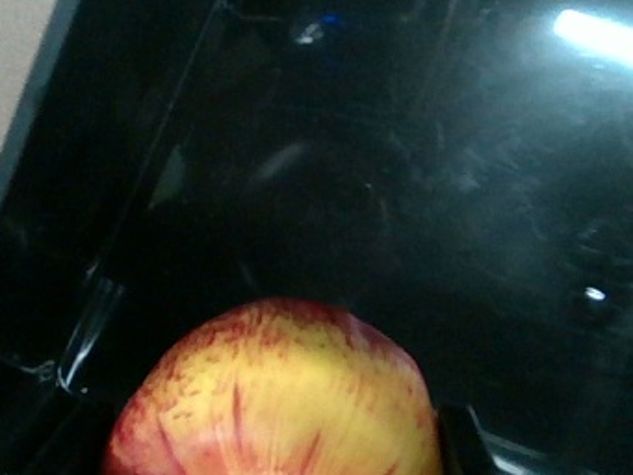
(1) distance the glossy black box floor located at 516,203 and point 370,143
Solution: 50 mm.
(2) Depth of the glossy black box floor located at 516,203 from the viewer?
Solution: 226 mm.
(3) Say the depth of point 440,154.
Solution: 221 mm.
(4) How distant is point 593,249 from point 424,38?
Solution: 87 mm.
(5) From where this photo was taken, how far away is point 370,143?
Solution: 221 mm.
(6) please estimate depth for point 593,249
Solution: 230 mm.
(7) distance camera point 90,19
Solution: 125 mm.
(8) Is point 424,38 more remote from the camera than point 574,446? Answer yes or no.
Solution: No.
